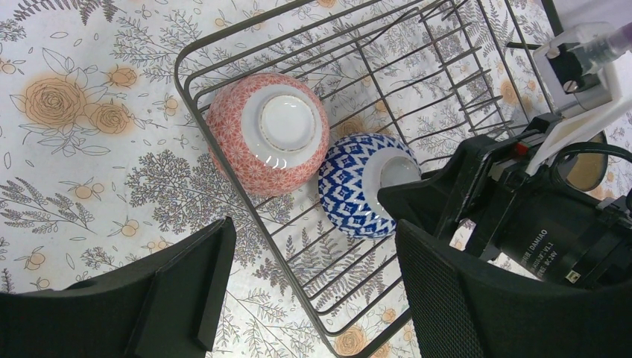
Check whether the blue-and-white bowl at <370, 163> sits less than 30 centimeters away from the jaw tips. yes
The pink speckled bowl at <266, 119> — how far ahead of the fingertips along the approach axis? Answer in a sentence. The gripper's remaining advance to be level with the pink speckled bowl at <266, 119> is 116 millimeters.
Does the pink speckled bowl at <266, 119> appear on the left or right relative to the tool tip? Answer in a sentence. From the hand's current position, the pink speckled bowl at <266, 119> is to the left.
